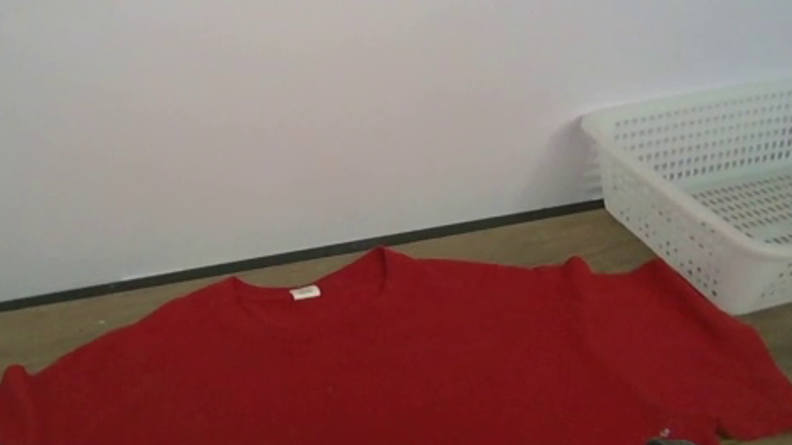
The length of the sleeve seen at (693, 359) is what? Approx. 21.9 centimeters
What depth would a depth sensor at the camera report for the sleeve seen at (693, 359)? Approx. 54.5 centimeters
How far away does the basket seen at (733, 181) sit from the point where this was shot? Approx. 76.0 centimeters
